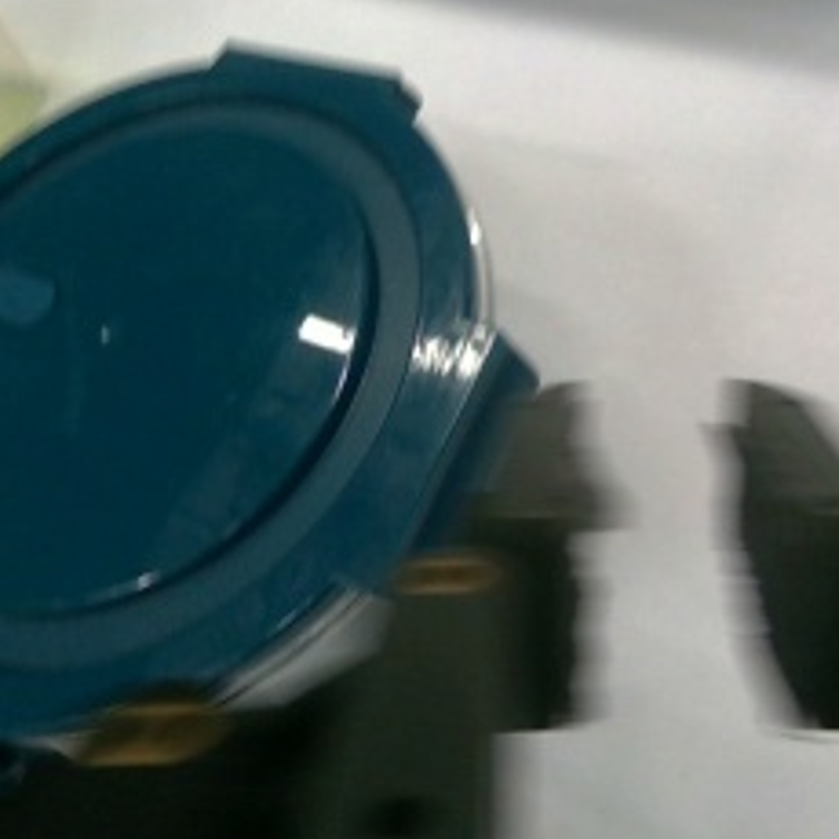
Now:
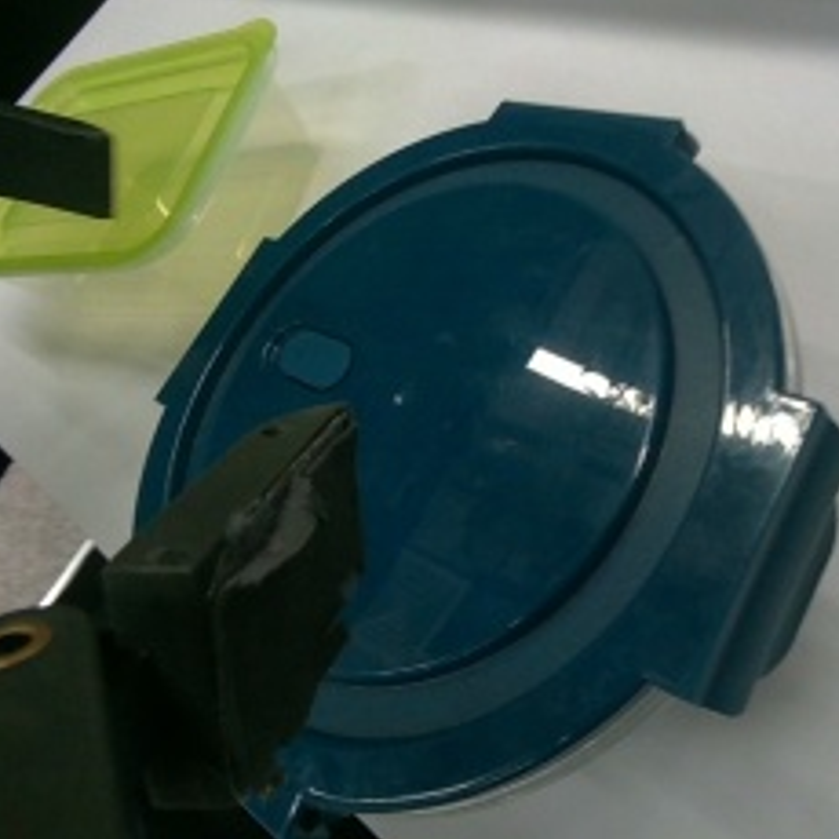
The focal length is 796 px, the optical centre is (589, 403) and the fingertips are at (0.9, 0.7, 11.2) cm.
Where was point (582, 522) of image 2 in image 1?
[282, 446]
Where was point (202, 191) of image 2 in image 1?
out of view
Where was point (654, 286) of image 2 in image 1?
[364, 230]
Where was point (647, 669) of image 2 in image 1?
[337, 573]
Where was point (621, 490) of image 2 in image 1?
[320, 416]
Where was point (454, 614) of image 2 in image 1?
[155, 538]
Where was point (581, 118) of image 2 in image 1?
[305, 71]
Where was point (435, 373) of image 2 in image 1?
[143, 312]
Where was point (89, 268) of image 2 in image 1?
out of view
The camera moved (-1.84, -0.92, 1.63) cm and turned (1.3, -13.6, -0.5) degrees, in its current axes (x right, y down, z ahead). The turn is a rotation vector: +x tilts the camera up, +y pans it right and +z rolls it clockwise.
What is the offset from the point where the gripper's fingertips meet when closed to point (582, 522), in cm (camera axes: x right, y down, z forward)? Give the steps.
In image 1: (282, 446)
Lens distortion: small
Without the rotation = (282, 446) rotated by (-1.3, 13.6, 0.5) degrees = (484, 459)
Disparity in x = 484 − 582 = -98 px
Pixels from centre = 484 − 589 = -105 px
Depth = (focal length × move right − pixels from centre × move ahead) ÷ disparity = (796 × (-1.84) − (-105) × 1.63) ÷ (-98) = (-1464.64 − (-171.15)) ÷ (-98) = -1293.49 ÷ (-98) = 13.2 cm
Right of the camera = (x − centre x) × depth ÷ focal length = (582 − 589) × 13.2 ÷ 796 = -0.1 cm
Down from the camera = (y − centre y) × depth ÷ focal length = (522 − 403) × 13.2 ÷ 796 = 2.0 cm
Offset = (right, down, depth) − fingertips = (-0.1, 2.0, 13.2) − (0.9, 0.7, 11.2) = (-1.0, 1.3, 2.0) cm
If I closed now, would that point be between the fingertips? no
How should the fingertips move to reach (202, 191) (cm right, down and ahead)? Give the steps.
In image 1: out of view, so can't triangulate
Depth by eye ≈ 27.0 cm
Right of the camera = (x − centre x) × depth ÷ focal length = (202 − 589) × 27.0 ÷ 796 = -13.1 cm
Down from the camera = (y − centre y) × depth ÷ focal length = (191 − 403) × 27.0 ÷ 796 = -7.2 cm
Offset = (right, down, depth) − fingertips = (-13.1, -7.2, 27.0) − (0.9, 0.7, 11.2) = (-14.0, -7.9, 15.8) cm
If I closed now, would that point be between the fingertips? no
